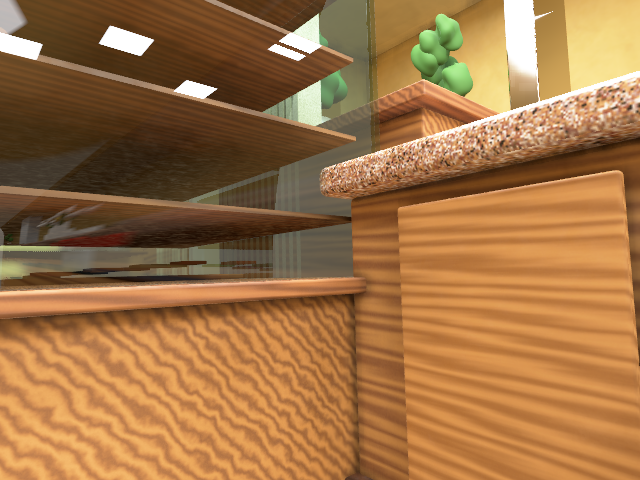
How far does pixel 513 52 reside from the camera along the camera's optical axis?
2.54 meters

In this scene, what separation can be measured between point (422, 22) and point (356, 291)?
4.30m

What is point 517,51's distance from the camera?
2521 millimetres

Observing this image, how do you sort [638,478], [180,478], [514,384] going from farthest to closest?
[180,478], [514,384], [638,478]

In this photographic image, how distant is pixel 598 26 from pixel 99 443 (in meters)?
4.37

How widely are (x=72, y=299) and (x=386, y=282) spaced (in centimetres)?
84.4

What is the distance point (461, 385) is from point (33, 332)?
96.2 cm

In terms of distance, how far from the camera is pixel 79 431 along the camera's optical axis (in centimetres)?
90.7

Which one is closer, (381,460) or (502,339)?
(502,339)

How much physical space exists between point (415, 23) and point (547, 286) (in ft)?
14.93

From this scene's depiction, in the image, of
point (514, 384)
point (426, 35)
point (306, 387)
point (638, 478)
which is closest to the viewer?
point (638, 478)

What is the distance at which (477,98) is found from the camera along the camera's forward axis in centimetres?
434.3

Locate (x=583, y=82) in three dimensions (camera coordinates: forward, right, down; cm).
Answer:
(361.4, 219.6, -131.3)

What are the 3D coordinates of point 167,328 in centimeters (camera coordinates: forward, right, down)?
(104.3, -36.7, 21.3)

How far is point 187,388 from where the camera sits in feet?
3.49

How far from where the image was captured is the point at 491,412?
3.319ft

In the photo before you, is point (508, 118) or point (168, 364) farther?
point (168, 364)

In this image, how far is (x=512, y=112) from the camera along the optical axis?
3.132 ft

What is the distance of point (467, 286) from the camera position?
3.503ft

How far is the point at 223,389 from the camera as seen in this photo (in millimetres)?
1125

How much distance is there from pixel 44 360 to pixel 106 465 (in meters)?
0.27

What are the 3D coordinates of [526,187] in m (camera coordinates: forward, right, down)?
(0.966, 0.460, -0.117)

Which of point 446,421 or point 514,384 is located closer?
point 514,384
